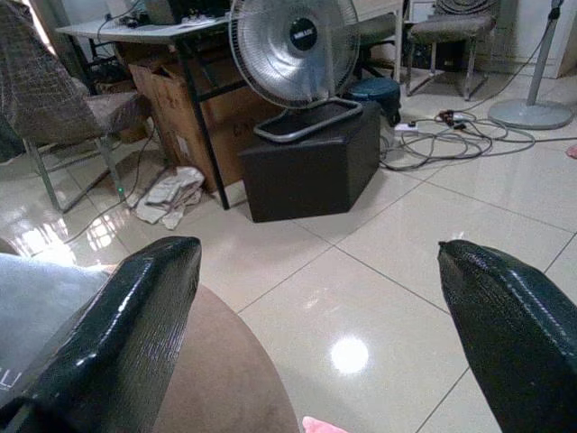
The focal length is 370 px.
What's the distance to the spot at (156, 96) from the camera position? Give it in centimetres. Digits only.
153.8

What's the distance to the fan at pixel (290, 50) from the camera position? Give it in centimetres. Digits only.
112.9

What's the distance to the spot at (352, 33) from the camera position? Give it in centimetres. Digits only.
117.5

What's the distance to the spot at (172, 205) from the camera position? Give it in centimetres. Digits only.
143.5

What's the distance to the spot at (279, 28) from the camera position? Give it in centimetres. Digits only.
111.1

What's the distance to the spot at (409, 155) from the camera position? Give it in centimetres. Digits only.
156.3

